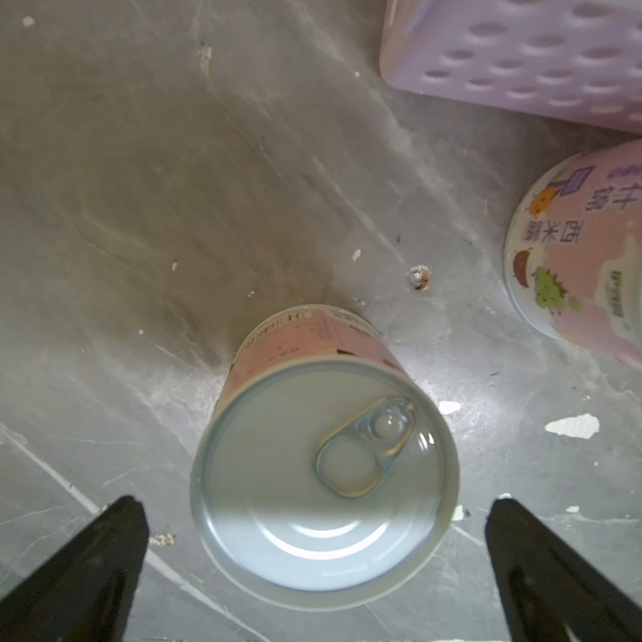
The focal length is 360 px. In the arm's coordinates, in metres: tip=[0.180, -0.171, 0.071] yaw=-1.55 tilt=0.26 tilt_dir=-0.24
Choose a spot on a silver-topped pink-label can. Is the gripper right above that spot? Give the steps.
Silver-topped pink-label can: pixel (326, 480)
Going straight down, the gripper lands at: (308, 493)
Offset right in the picture ≈ 0.004 m
Offset up in the picture ≈ 0.004 m
Picture right, in the arm's axes = (cos(yaw), sin(yaw)) = (cos(-1.55), sin(-1.55)) = (0.021, -1.000)
Picture up, in the arm's axes = (-sin(yaw), cos(yaw)) = (1.000, 0.021)
Move = offset right × picture right + offset up × picture up = 0.004 × (0.021, -1.000) + 0.004 × (1.000, 0.021) = (0.004, -0.004) m
New position = tip + move = (0.180, -0.171) + (0.004, -0.004) = (0.184, -0.175) m
Distance to move = √(0.004² + (-0.004)²) = 0.006 m
Lined up (within 0.02 m)? 0.006 < 0.02, so yes
